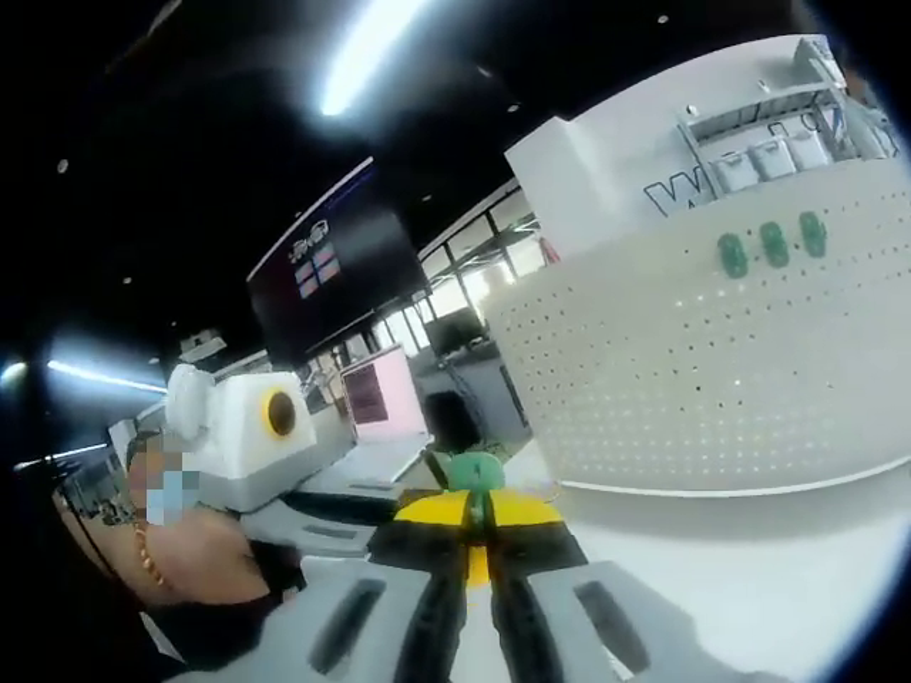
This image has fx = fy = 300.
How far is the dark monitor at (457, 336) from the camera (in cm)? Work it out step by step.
True size: about 37.9 cm
Opposite edges: (448, 315), (462, 348)
Size in pixels = sqrt((462 - 448)^2 + (348 - 315)^2) = 36 px
Distance from the camera = focal length * true size / size in pixels = 300 * 37.9 / 36 = 315.8 cm
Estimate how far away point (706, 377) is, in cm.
26.6
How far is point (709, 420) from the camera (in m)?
0.275
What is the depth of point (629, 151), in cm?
200.3
